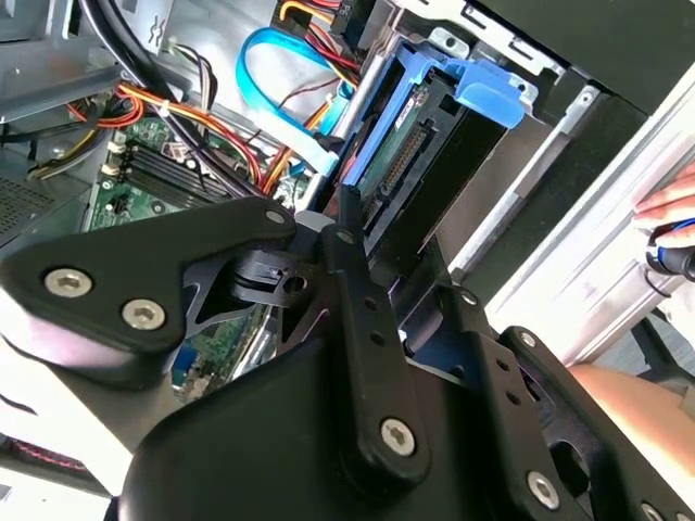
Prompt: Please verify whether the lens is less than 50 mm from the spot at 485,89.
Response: No

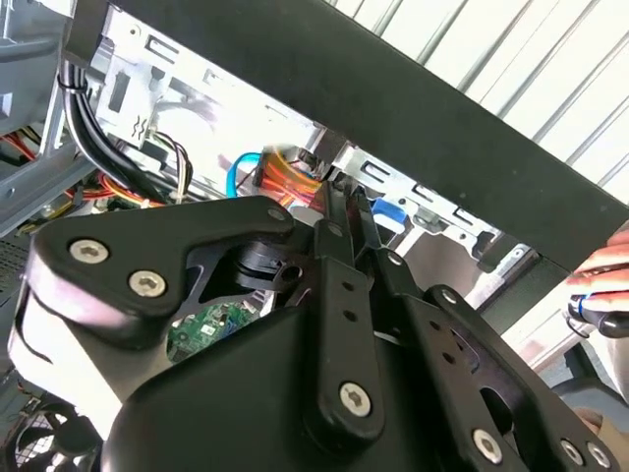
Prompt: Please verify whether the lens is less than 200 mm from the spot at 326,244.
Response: Yes

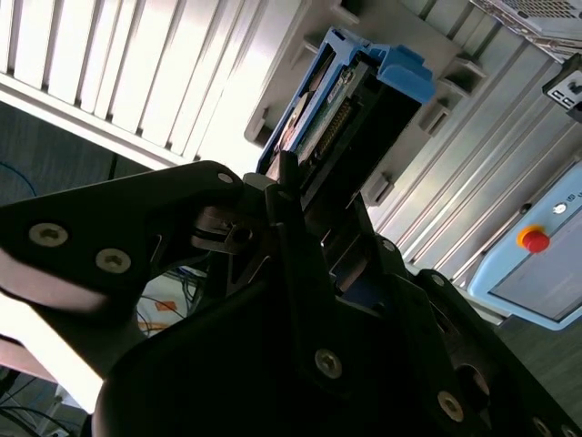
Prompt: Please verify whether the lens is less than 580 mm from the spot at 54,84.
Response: Yes

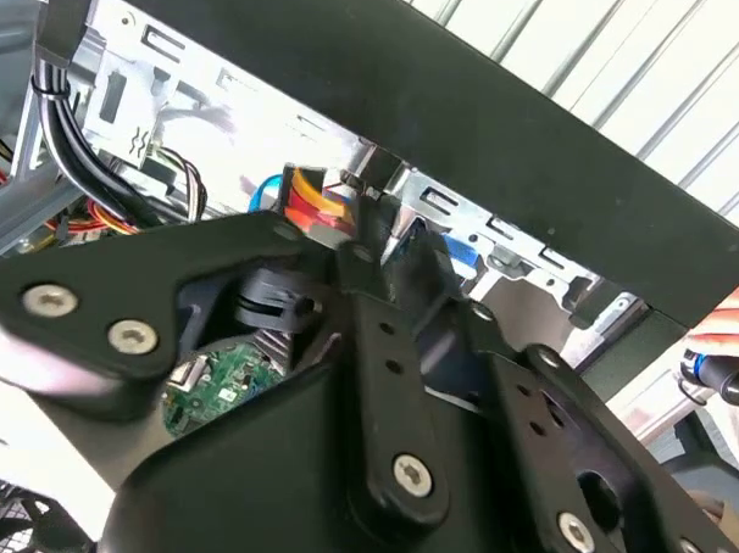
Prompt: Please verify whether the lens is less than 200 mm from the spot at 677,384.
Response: No

